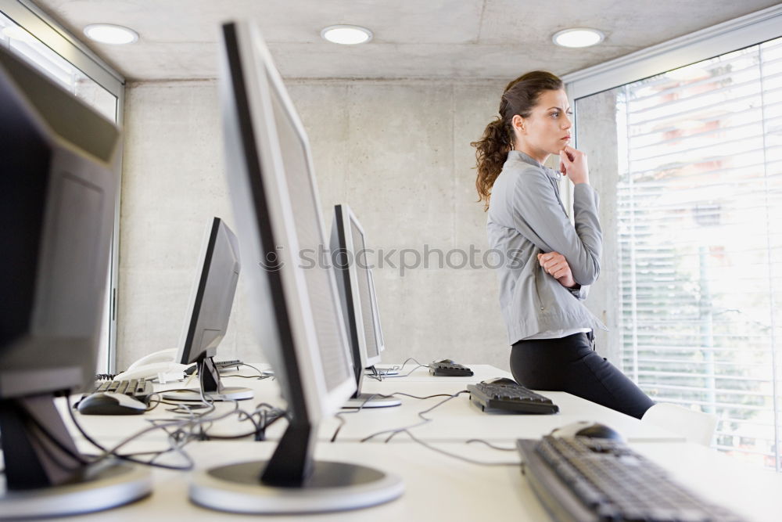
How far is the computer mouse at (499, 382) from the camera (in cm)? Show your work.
Opposite edges: (481, 382), (517, 383)
Actual span ~ 10.5 cm
Span in pixels = sqrt((517 - 481)**2 + (383 - 382)**2) = 36 px
Focal length ~ 630 px
Distance from the camera = focal length * actual span / span in pixels = 630 * 10.5 / 36 = 183.8 cm
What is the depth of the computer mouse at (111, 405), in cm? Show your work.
Opposite edges: (75, 406), (147, 406)
Actual span ~ 15.6 cm
Span in pixels = 147 - 75 = 72 px
Distance from the camera = focal length * actual span / span in pixels = 630 * 15.6 / 72 = 136.5 cm
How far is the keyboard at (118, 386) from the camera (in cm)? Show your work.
Opposite edges: (95, 382), (153, 393)
Actual span ~ 15.7 cm
Span in pixels = sqrt((153 - 95)**2 + (393 - 382)**2) = 59 px
Distance from the camera = focal length * actual span / span in pixels = 630 * 15.7 / 59 = 167.6 cm
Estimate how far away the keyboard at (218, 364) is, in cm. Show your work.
Opposite edges: (184, 371), (243, 364)
Actual span ~ 26.5 cm
Span in pixels = sqrt((243 - 184)**2 + (371 - 364)**2) = 59 px
Distance from the camera = focal length * actual span / span in pixels = 630 * 26.5 / 59 = 283.0 cm
